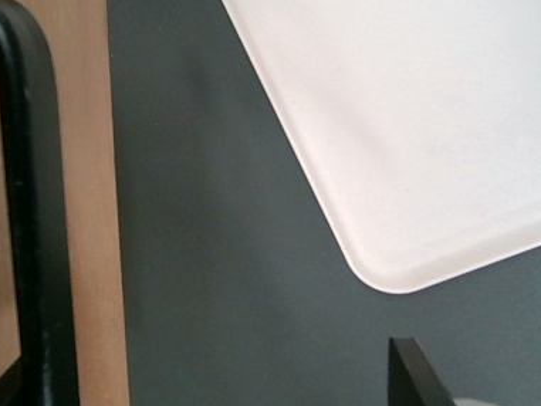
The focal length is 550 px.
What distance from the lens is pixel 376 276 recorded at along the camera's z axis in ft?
1.268

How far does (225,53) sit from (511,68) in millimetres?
184

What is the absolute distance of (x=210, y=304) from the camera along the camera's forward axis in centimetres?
41.8

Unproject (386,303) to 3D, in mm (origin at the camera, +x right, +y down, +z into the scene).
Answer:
(81, 69, 391)

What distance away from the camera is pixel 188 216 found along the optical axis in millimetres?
404

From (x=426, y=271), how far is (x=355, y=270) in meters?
0.048

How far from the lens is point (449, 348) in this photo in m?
0.391

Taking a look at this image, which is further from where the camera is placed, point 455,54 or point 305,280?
point 305,280

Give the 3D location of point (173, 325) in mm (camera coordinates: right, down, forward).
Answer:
(-75, 94, 428)

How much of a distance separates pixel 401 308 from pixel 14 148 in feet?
1.068

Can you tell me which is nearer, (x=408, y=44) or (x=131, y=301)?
(x=408, y=44)

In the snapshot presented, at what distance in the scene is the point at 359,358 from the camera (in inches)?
15.97

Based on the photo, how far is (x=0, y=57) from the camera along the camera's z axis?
10.9 cm

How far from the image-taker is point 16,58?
0.359 ft

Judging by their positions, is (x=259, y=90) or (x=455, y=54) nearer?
(x=455, y=54)

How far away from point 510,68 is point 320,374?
0.820ft

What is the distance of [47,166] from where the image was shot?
115 mm

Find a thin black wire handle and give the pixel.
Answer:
(30, 230)
